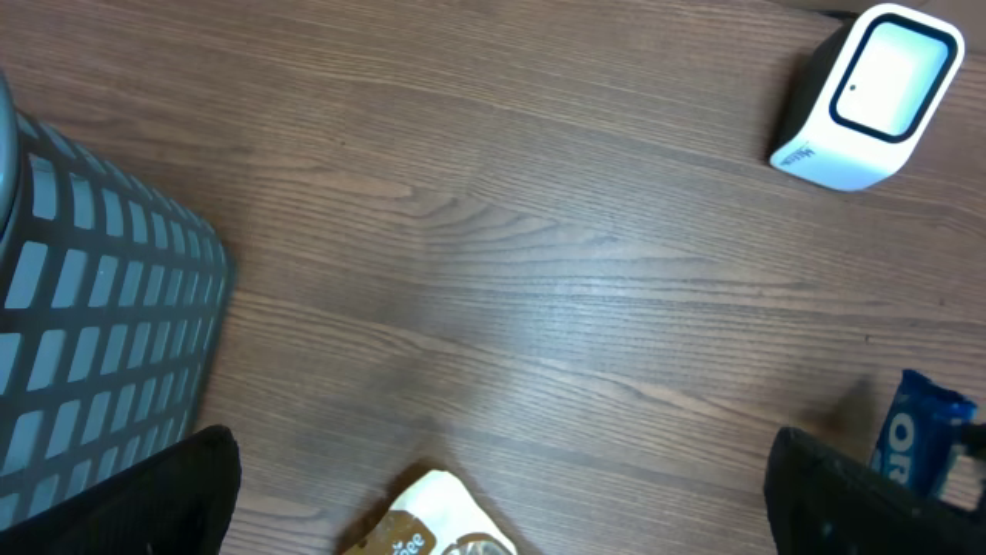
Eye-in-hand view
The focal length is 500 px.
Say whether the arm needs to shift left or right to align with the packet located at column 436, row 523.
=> Left
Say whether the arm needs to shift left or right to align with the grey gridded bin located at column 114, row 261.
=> Left
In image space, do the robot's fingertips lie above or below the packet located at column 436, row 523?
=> Above
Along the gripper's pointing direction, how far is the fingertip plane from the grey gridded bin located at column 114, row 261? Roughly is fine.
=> About 15 cm
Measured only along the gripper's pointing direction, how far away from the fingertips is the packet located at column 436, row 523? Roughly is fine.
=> About 20 cm
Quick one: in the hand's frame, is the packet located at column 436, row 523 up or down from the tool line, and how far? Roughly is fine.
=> 28 cm down
